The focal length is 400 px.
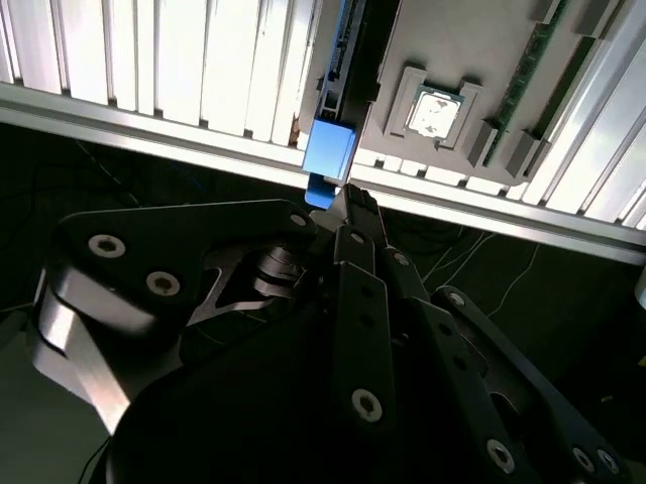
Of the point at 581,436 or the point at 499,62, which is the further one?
the point at 499,62

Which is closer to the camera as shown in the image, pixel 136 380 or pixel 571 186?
pixel 136 380

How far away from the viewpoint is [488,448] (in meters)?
0.07

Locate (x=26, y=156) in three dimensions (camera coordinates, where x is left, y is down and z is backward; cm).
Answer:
(94.5, -26.7, -126.5)

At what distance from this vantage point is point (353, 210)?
15.0 centimetres

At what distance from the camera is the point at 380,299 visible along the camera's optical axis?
0.311ft

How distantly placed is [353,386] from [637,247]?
0.45 meters

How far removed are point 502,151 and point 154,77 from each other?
29.9 centimetres

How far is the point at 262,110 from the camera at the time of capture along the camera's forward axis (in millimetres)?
340

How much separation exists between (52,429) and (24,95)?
147.6cm

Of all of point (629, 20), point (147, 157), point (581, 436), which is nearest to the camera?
point (581, 436)

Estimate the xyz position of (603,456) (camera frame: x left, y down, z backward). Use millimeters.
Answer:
(-60, 46, -84)

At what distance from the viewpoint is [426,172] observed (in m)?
0.36

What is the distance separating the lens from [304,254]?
115mm

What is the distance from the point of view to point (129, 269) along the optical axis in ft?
0.23

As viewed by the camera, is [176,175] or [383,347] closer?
[383,347]

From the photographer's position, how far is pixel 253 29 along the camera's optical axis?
307 millimetres

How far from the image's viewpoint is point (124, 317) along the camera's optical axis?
0.226 feet

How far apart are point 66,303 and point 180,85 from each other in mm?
305

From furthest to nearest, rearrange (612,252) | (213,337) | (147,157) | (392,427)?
1. (213,337)
2. (147,157)
3. (612,252)
4. (392,427)

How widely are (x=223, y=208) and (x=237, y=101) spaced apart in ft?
0.86

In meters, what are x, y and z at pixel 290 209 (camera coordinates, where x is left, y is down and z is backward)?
(0.009, -0.009, -0.119)

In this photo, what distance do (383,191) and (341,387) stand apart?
32.2 cm
